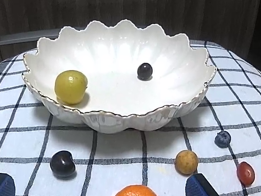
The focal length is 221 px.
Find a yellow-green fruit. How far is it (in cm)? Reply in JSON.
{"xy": [70, 87], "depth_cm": 29.1}
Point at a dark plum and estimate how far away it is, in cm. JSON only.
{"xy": [62, 165], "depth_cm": 22.5}
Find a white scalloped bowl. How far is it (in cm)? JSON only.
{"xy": [185, 107], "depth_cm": 23.8}
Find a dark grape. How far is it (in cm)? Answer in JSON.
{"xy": [144, 71], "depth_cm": 35.3}
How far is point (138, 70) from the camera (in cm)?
35.8
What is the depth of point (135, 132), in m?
0.282
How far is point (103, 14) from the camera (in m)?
0.695
